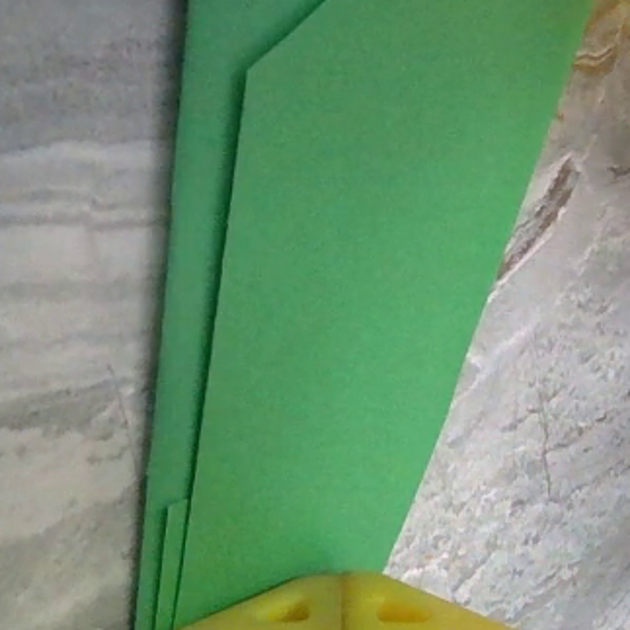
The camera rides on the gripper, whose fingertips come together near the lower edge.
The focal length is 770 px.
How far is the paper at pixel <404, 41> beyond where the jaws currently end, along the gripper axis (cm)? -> 1.9
